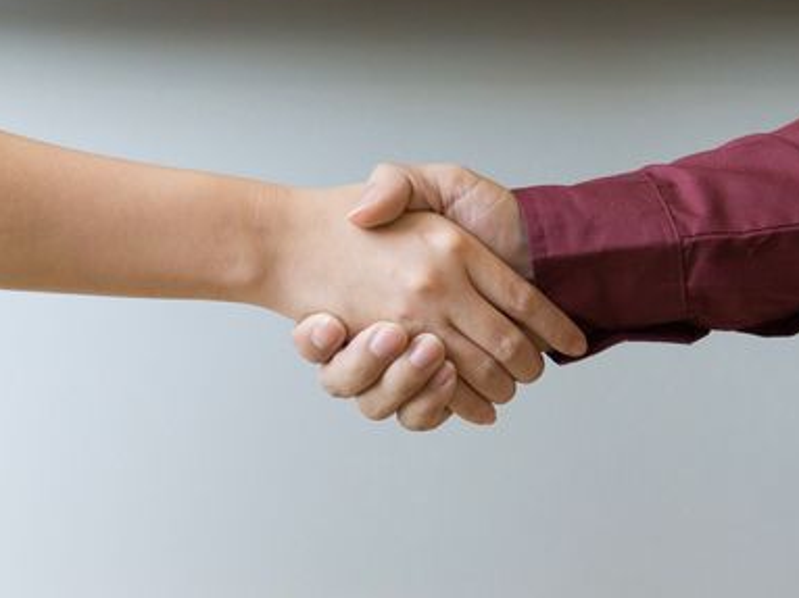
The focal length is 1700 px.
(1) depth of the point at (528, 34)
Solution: 1185mm
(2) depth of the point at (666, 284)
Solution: 843mm
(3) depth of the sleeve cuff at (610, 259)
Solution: 841mm
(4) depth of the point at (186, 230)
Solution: 847mm
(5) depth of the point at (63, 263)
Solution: 824mm
